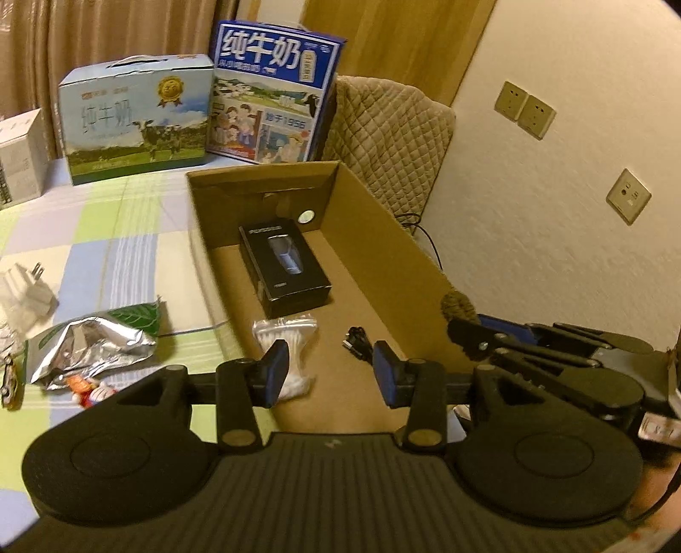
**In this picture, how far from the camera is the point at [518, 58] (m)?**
roughly 0.57 m

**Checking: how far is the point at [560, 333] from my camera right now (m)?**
roughly 0.17 m

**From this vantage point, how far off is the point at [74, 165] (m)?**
roughly 0.40 m

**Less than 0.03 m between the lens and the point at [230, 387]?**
no

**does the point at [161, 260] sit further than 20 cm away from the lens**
yes

